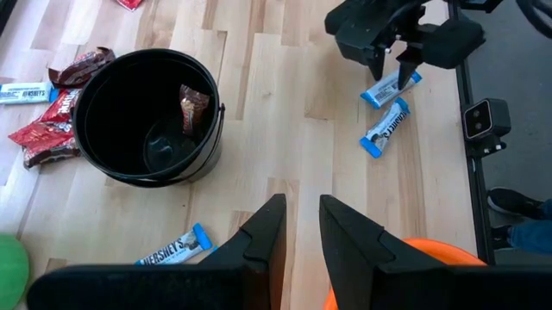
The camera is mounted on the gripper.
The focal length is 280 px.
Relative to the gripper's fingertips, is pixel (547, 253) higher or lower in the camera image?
lower
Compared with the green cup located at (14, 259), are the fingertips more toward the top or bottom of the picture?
top
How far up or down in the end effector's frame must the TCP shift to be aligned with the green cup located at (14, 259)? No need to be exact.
down: 16 centimeters
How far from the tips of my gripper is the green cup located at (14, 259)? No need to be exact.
38 centimeters
